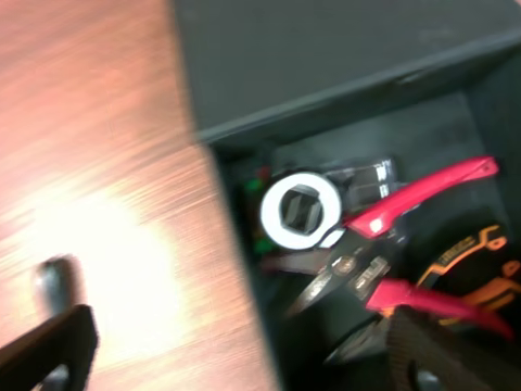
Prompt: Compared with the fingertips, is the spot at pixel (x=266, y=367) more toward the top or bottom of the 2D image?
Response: The spot at pixel (x=266, y=367) is nearer the bottom of the 2D image than the fingertips.

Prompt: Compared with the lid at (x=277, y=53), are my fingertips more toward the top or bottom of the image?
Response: The fingertips are closer to the bottom edge than the lid at (x=277, y=53).

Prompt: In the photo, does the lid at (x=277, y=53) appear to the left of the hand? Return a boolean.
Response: False

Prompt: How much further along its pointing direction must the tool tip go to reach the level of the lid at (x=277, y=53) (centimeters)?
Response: 16.8 cm ahead.

